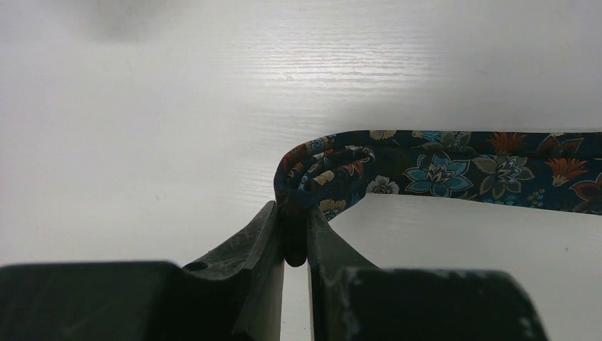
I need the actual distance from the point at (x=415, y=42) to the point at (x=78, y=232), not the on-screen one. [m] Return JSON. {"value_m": 0.330}
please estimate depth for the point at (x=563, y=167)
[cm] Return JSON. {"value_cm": 17.7}
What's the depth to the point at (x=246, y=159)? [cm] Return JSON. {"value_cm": 23.6}
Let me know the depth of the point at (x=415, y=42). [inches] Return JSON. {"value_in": 7.6}
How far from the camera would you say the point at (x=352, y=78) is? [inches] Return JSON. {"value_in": 8.1}
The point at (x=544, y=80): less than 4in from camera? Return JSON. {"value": false}
